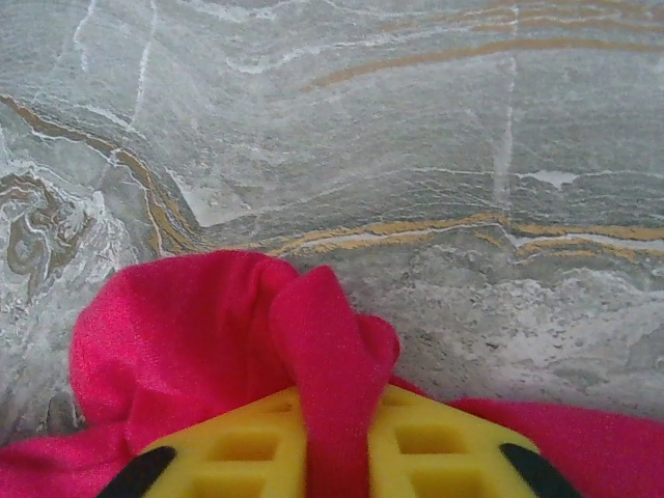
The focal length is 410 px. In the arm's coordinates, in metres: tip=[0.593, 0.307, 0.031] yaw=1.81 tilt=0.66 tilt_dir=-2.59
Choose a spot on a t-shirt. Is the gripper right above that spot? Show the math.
T-shirt: at (327, 363)
Spot straight below the gripper: (337, 402)
Error right in the picture ~ 0.003 m
Error up in the picture ~ 0.011 m
Picture right, in the arm's axes = (cos(yaw), sin(yaw)) = (cos(1.81), sin(1.81)) = (-0.237, 0.972)
Picture up, in the arm's axes = (-sin(yaw), cos(yaw)) = (-0.972, -0.237)
Move = error right * picture right + error up * picture up = 0.003 * (-0.237, 0.972) + 0.011 * (-0.972, -0.237) = (-0.011, 0.000) m
New position = tip + move = (0.593, 0.307) + (-0.011, 0.000) = (0.582, 0.307) m
Length of the move = sqrt((-0.011)**2 + 0.000**2) = 0.011 m
Lined up (within 0.02 m)? 0.011 < 0.02, so yes
